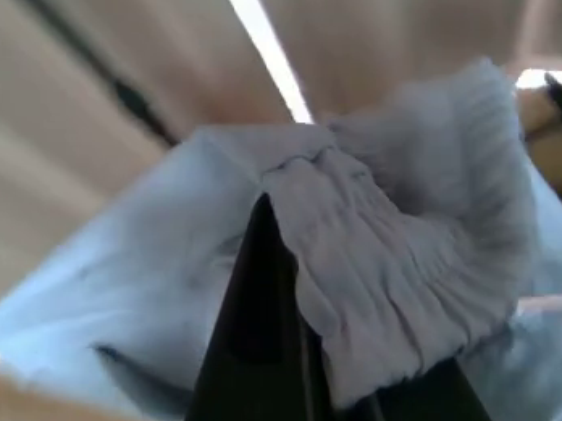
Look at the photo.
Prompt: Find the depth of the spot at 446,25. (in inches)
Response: 38.2 in

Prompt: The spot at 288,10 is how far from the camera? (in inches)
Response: 31.3 in

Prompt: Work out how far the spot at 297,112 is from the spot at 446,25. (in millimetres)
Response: 306 mm

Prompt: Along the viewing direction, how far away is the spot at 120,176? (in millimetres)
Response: 970 mm

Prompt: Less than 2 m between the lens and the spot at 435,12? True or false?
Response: true

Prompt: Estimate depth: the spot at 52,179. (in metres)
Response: 0.887 m

